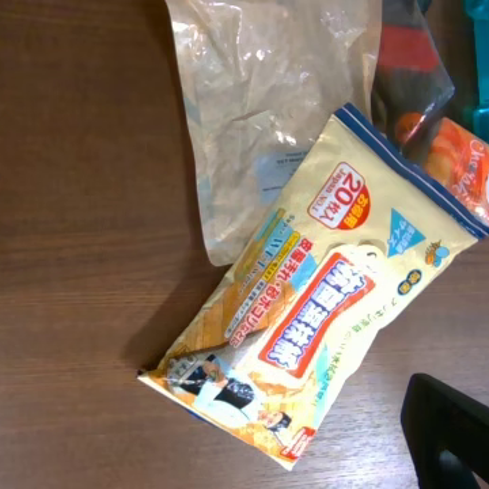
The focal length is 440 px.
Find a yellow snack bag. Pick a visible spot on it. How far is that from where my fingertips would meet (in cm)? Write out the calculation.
Where the fingertips would meet: pixel (185, 401), depth ≈ 9.5 cm
Yellow snack bag: pixel (366, 231), depth ≈ 27.4 cm
Ahead = object depth − fingertip depth = 27.4 − 9.5 = 17.9 cm
Right of the fingertips ≈ 11.1 cm
Down from the fingertips ≈ -4.2 cm
Distance = √(ahead² + right² + down²) = √(17.9² + 11.1² + (-4.2)²) = 21.5 cm
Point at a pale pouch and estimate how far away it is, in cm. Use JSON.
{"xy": [275, 56], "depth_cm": 28.5}
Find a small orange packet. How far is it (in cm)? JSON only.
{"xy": [465, 163], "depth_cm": 31.0}
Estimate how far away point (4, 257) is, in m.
0.291
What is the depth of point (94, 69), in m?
0.292
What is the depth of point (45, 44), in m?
0.286
